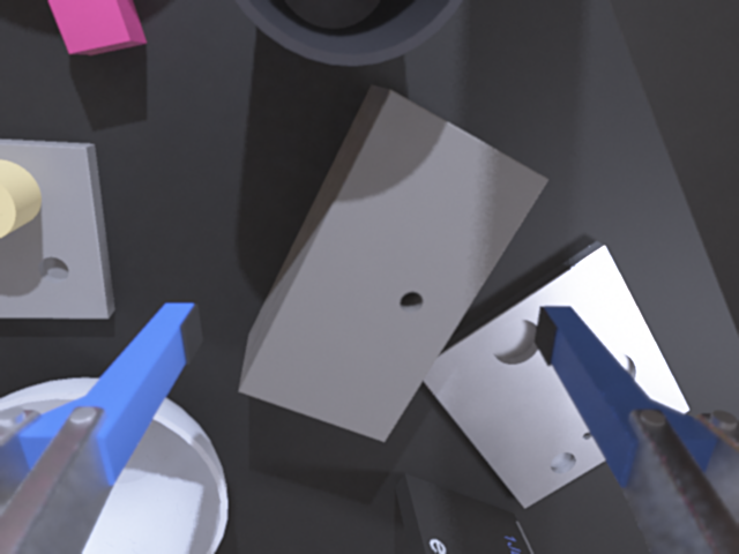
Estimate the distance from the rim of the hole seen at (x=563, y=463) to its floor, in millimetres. Approx. 6 mm.
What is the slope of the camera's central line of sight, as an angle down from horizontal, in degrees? Approx. 67°.
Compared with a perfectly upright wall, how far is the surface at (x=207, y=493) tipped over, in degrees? Approx. 31°.
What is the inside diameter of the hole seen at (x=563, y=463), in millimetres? Approx. 17 mm.
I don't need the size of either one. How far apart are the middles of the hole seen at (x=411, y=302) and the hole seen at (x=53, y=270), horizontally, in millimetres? Approx. 157 mm.
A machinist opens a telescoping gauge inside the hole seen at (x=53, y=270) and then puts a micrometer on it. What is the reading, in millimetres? Approx. 13 mm.
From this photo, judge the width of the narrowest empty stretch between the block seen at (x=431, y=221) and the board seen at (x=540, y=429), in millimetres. Approx. 16 mm.
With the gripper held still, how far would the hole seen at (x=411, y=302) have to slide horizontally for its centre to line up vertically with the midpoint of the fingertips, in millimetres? Approx. 29 mm.
